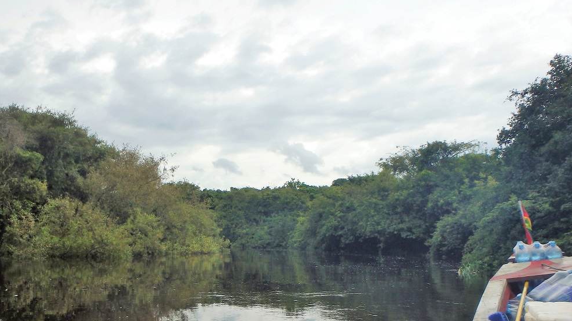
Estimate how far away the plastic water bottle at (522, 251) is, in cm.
930.5
